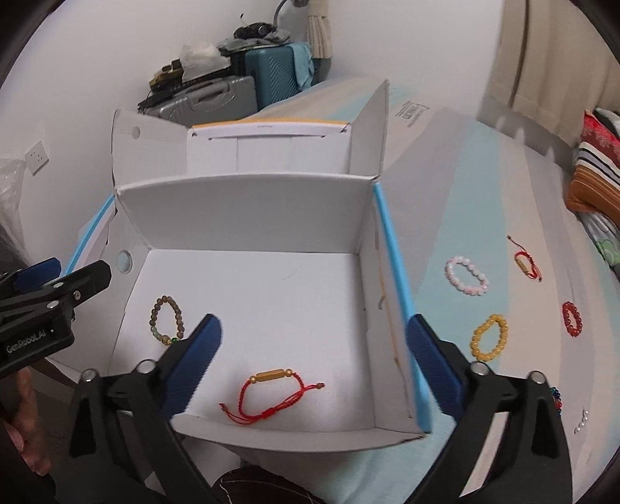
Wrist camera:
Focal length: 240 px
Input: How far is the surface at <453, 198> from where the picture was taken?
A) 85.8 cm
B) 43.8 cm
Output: B)
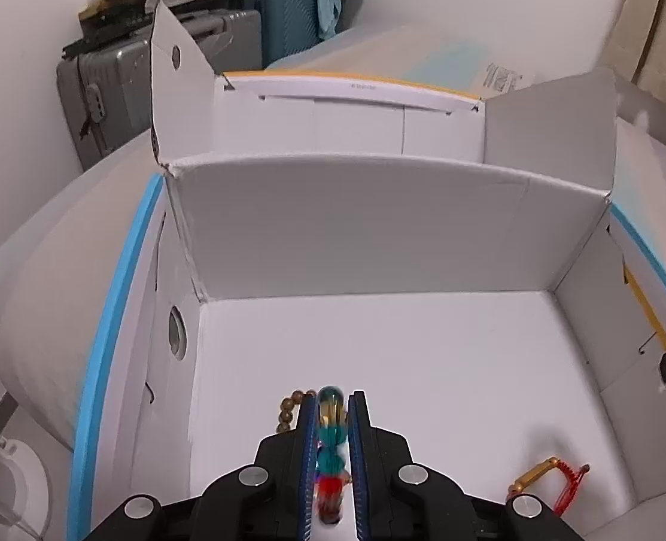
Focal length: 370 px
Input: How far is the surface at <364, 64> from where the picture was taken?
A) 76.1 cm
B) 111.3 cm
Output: A)
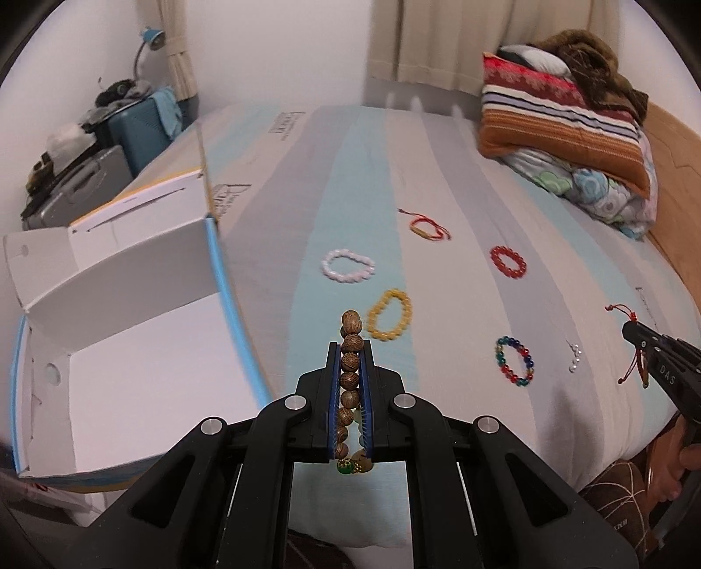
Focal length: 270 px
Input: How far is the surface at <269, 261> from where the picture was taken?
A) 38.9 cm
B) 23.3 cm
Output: A)
